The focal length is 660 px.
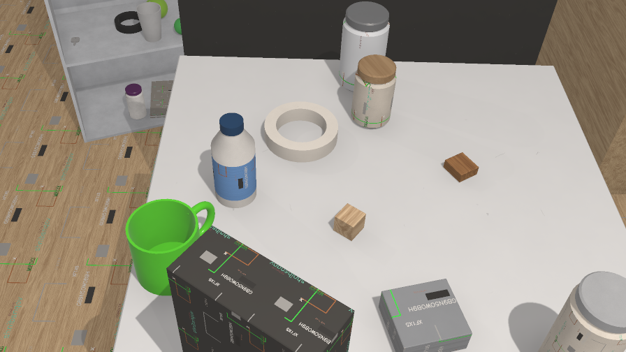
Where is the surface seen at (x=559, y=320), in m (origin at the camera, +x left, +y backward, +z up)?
(-0.254, -0.675, -0.149)

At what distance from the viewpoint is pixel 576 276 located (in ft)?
2.737

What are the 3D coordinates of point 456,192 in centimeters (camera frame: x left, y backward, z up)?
(-20.4, -92.9, -2.3)

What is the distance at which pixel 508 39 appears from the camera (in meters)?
1.229

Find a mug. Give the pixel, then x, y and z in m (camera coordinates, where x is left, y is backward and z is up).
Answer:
(163, 235), at (0.190, -0.829, -0.075)

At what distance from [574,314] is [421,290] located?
0.595 ft

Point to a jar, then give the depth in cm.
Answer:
(362, 38), 99.5 cm

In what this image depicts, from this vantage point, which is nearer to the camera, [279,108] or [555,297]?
[555,297]

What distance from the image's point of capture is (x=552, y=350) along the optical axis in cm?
69.0

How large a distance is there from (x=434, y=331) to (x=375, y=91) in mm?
377

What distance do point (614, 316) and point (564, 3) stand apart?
2.054 meters

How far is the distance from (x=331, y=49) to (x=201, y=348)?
0.753 metres

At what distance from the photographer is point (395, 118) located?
1.037 m

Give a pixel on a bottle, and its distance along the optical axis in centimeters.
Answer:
(234,163), 83.0 centimeters

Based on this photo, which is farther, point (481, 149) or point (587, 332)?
point (481, 149)

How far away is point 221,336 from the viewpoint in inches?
22.64

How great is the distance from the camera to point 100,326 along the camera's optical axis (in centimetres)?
177.8

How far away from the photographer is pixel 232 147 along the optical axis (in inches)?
32.34

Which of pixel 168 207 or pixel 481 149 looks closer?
pixel 168 207

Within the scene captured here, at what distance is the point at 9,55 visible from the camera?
2.609 meters
